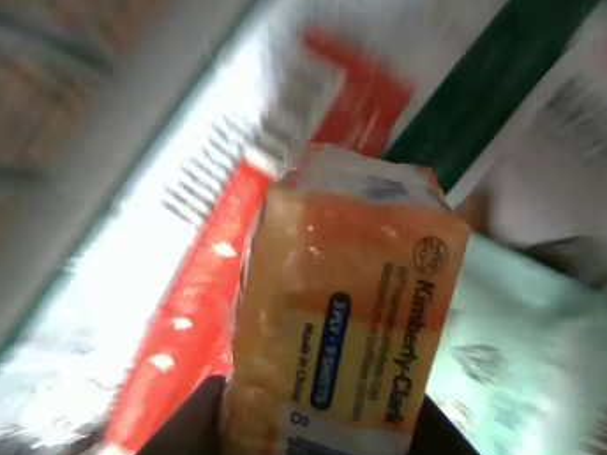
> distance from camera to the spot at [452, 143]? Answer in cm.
15.4
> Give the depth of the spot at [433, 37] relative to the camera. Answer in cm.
15.1
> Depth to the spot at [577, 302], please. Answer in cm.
15.4
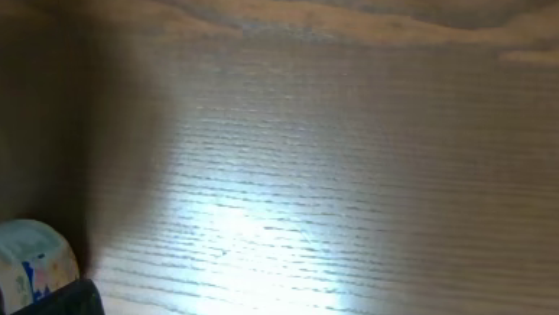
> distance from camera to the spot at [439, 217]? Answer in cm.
26.0
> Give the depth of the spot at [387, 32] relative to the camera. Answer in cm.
24.2
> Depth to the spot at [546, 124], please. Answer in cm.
23.9
